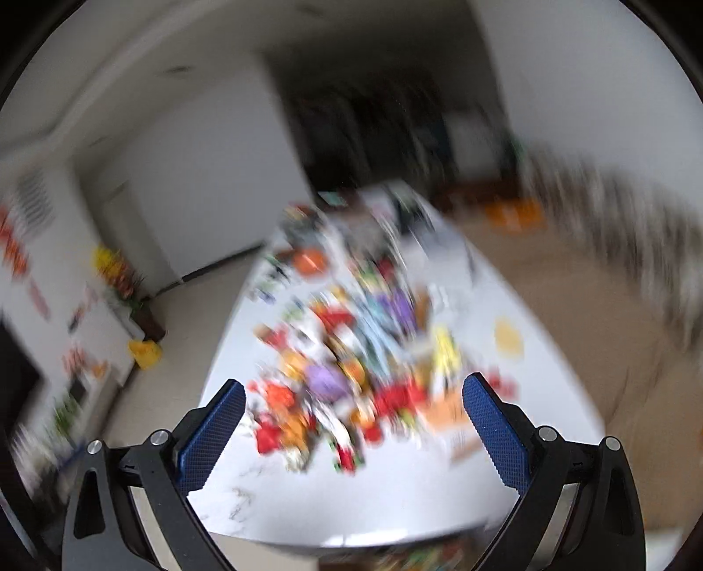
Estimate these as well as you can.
Q: Where along the depth axis is the point at x=476, y=91, counting from the camera?
A: about 3.10 metres
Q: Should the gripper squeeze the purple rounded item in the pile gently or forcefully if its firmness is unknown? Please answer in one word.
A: Gently.
Q: Need to know the nearer one: the point @ x=448, y=413 or the point at x=476, y=142.
A: the point @ x=448, y=413
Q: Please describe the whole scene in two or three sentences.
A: A long white table stands in a pale-walled room, with a heap of brightly coloured items spread along it. Two dark gripper fingers with blue textured pads frame the view from below. Plants and red decorations are visible on the left, while a long brown surface resembling a seat runs along the right.
Q: i need the depth for the point at x=318, y=409
A: about 0.42 metres
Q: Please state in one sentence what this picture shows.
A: The picture shows a blurred view from between two gripper fingers of a long white table covered with a pile of colourful small items in a room.
Q: In this picture, how far from the camera is the point at x=411, y=174?
A: about 4.59 metres
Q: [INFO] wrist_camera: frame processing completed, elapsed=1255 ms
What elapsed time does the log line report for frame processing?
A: The log line reports an elapsed time of 1255 ms.
